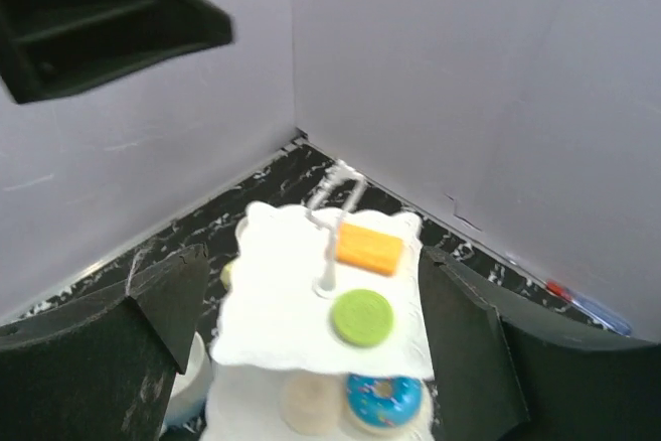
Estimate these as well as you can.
<question>If y increases upward from the bottom of the image, is the y of the orange biscuit at x=368, y=249 minus the y of the blue doughnut at x=383, y=400 positive or negative?</question>
<answer>Positive.</answer>
<question>Hand placement for shoving the blue doughnut at x=383, y=400 away from the gripper: left or right side of it, from the camera's view?</question>
<answer>Left.</answer>
